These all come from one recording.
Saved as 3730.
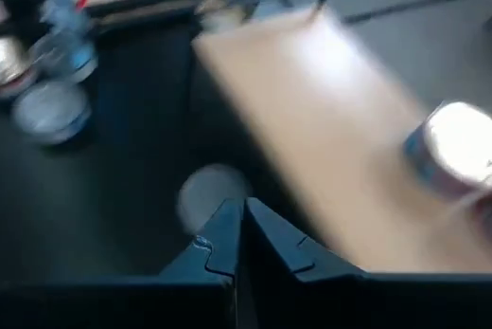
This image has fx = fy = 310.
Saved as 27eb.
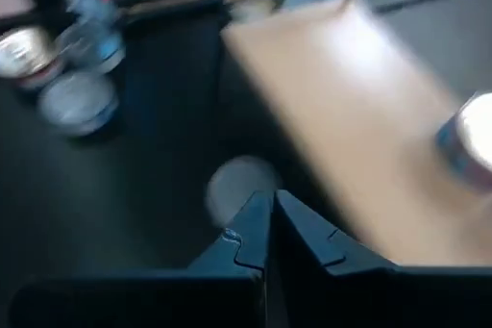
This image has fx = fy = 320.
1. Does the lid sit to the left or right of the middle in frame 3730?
Left.
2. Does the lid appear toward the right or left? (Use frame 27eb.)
Left.
